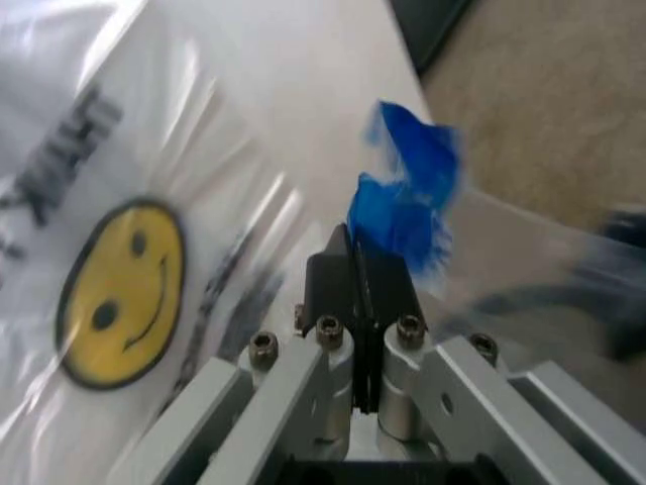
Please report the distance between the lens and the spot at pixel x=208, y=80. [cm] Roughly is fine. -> About 29 cm.
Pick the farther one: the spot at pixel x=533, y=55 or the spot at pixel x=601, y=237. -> The spot at pixel x=533, y=55.
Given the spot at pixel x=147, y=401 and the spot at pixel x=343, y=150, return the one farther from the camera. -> The spot at pixel x=343, y=150.
